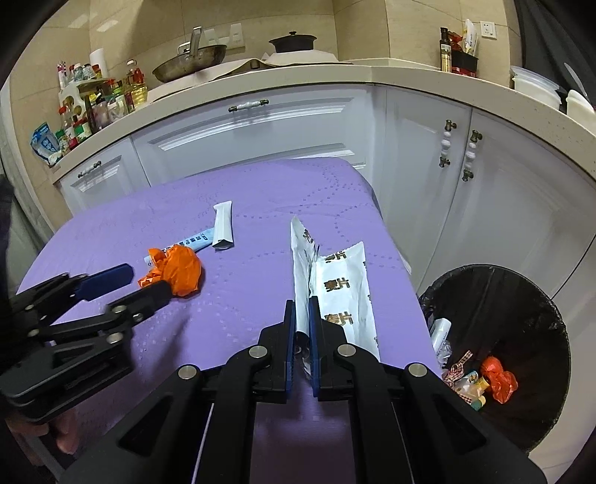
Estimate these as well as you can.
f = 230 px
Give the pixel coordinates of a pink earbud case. Can't see any pink earbud case
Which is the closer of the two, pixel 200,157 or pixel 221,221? Pixel 221,221
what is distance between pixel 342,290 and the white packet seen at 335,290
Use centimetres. 0.5 cm
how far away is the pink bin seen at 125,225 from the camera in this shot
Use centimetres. Not visible
